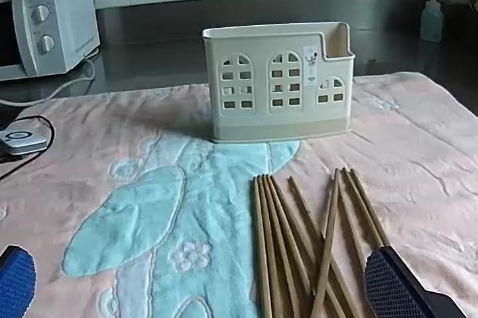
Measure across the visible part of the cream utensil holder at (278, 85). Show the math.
Actual size ~ 19.1 cm
Edges: (208, 87), (352, 77)
Size in pixels = sqrt((352 - 208)**2 + (87 - 77)**2) = 144 px
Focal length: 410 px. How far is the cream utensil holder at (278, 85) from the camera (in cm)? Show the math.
Distance = focal length * actual size / size in pixels = 410 * 19.1 / 144 = 54.4 cm
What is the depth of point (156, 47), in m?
1.186
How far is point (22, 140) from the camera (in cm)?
55.8
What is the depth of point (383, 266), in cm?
10.1
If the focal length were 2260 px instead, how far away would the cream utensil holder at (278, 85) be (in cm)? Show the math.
Distance = focal length * actual size / size in pixels = 2260 * 19.1 / 144 = 299.8 cm
